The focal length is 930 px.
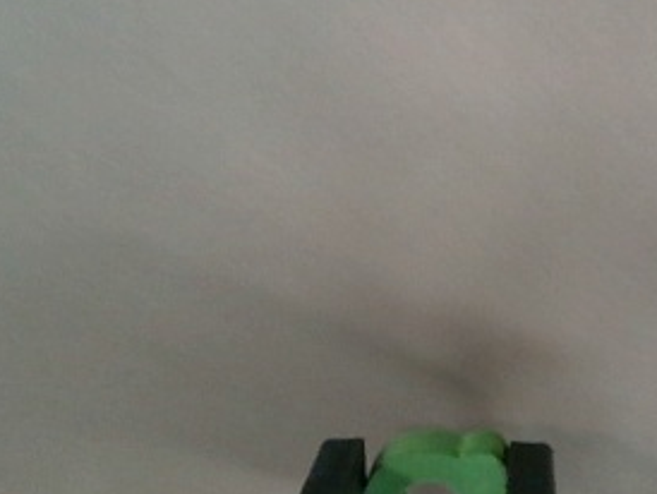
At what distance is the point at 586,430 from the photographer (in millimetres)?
168

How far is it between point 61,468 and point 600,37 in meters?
0.132

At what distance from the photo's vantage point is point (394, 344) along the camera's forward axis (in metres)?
0.172

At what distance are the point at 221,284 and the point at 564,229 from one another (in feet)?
0.208

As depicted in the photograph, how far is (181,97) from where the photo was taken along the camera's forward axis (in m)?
0.170

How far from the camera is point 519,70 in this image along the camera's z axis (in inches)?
6.09

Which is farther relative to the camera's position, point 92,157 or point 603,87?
point 92,157

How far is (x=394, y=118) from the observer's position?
0.162 m

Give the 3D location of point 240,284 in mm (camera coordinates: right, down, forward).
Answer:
(-15, 7, 176)

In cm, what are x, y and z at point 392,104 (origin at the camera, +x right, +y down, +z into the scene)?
(1.1, -2.5, 16.1)

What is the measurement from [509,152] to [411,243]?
0.024m

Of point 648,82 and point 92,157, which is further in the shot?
point 92,157

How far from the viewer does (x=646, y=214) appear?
156 millimetres

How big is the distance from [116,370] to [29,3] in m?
0.069

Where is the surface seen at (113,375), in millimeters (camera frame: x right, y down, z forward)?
(-39, 24, 187)

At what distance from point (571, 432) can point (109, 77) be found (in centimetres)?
10.5

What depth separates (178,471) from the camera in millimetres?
189

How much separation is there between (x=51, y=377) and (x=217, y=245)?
0.141ft

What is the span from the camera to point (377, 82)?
0.161 metres

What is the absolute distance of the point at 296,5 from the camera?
16.1 centimetres
